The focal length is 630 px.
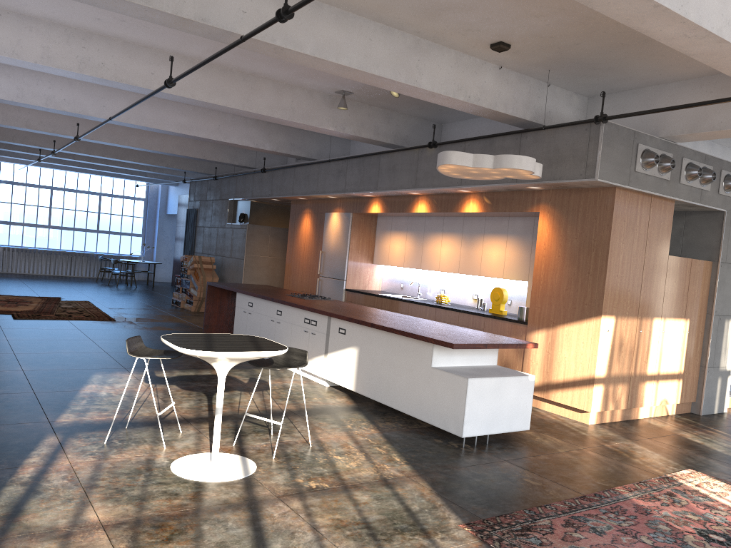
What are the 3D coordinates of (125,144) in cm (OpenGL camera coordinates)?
(-550, 296, -1305)

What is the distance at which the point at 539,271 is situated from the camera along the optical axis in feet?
25.8

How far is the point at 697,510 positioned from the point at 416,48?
4.93 meters

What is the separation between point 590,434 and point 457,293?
3.96 metres

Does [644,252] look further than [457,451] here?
Yes

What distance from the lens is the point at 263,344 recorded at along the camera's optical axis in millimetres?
4727

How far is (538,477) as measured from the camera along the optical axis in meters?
5.22

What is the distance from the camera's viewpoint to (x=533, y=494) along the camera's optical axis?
481 centimetres

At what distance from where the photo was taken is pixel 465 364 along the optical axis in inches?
254

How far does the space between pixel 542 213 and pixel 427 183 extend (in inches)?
73.6

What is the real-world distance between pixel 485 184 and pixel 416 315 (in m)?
2.65

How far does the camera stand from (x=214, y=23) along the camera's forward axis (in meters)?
5.28

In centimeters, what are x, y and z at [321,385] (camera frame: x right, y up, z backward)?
(-89, -123, -796)

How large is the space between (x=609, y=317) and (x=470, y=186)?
2450 mm

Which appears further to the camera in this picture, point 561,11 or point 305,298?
point 305,298

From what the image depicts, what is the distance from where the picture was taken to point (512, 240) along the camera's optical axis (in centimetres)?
902

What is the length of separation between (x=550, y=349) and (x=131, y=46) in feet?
20.5

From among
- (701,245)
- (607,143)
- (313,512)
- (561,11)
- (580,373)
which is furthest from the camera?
(701,245)

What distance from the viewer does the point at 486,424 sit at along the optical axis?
5953 millimetres

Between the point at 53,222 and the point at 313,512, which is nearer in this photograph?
the point at 313,512

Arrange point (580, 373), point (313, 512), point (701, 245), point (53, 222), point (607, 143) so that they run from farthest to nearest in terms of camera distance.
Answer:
point (53, 222), point (701, 245), point (580, 373), point (607, 143), point (313, 512)

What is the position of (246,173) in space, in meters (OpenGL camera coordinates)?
(-3.27, 2.57, -14.17)

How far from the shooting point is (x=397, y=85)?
6.54 metres
